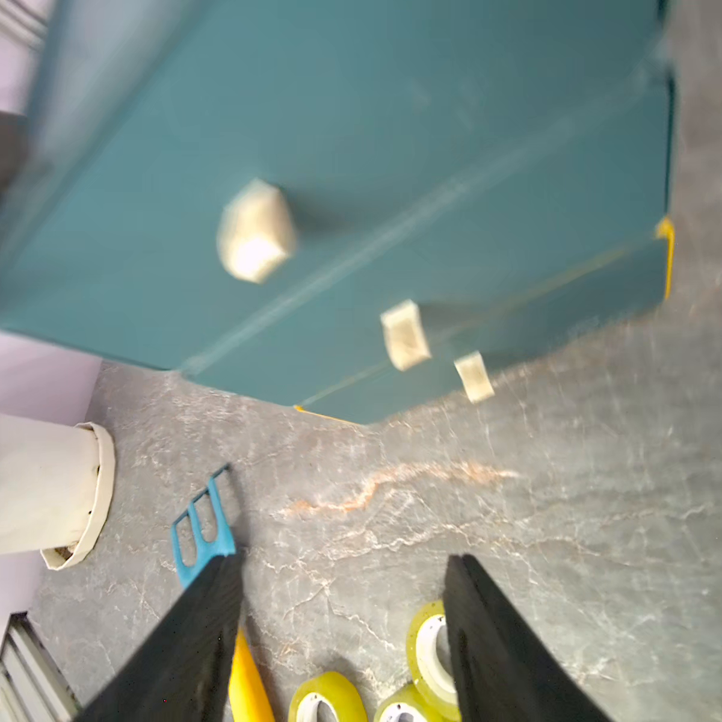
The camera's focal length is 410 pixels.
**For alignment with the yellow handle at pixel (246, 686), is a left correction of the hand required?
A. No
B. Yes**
B

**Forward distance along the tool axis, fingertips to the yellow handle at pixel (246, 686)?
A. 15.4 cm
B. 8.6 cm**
B

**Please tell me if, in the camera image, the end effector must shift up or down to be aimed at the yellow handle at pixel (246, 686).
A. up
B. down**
B

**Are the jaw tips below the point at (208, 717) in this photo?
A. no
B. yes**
A

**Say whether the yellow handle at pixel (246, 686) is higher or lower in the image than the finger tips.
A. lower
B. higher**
A

